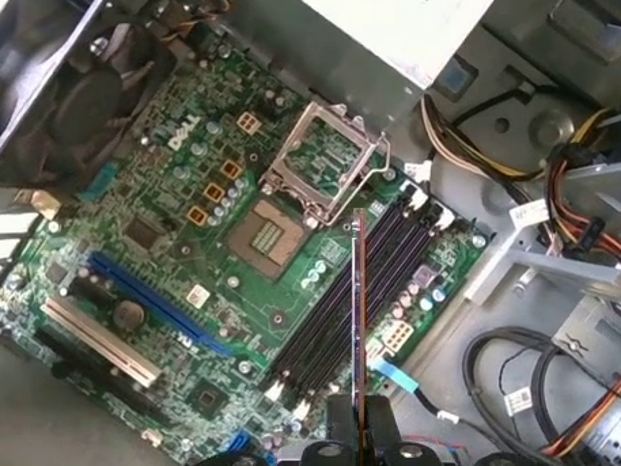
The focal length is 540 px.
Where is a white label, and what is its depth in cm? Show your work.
Location: (529, 213)
Opposite edges: (513, 220), (546, 209)
Size in the image = √((546 − 513)² + (220 − 209)²) = 35 px
Physical size ≈ 2.0 cm
Distance = focal length × physical size ÷ size in the image = 540 × 2.0 ÷ 35 = 30.9 cm
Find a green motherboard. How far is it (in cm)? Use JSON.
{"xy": [178, 213], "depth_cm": 34.9}
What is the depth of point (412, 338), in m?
0.348
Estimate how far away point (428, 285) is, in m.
0.346
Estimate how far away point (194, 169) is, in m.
0.347
